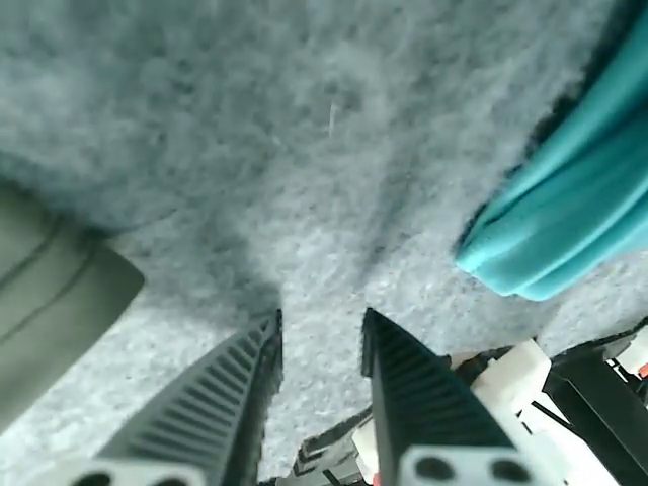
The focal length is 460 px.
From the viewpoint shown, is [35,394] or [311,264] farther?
[311,264]

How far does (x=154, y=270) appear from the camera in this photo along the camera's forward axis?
3.67 inches

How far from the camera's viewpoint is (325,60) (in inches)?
2.98

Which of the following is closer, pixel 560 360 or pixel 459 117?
pixel 459 117

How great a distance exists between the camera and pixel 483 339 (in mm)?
185

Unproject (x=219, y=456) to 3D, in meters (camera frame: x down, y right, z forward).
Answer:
(0.036, -0.017, 0.077)

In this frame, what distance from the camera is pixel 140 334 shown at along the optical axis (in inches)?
4.13

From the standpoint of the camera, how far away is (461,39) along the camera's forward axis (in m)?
0.083

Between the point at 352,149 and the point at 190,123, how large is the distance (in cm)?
3.2

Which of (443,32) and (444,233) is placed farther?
(444,233)

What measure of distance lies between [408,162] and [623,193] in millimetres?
56

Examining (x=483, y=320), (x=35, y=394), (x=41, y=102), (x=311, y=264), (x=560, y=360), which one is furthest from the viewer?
(x=560, y=360)

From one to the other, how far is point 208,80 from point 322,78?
19 mm

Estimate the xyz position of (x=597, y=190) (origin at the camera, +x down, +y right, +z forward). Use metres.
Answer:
(-0.013, 0.069, 0.115)

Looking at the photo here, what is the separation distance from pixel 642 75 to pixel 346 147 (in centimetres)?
6.8

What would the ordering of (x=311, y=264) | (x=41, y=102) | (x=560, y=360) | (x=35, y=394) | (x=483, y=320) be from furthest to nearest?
(x=560, y=360) → (x=483, y=320) → (x=311, y=264) → (x=35, y=394) → (x=41, y=102)

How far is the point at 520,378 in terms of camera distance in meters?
0.221

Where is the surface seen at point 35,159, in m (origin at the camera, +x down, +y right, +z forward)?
(-0.013, -0.043, 0.069)

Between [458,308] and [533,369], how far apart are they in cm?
8.7

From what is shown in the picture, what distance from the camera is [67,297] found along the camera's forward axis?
0.247 ft

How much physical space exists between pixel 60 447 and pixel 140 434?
6.3 centimetres

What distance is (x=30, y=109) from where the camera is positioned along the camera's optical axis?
0.064 metres

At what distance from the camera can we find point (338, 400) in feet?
0.586
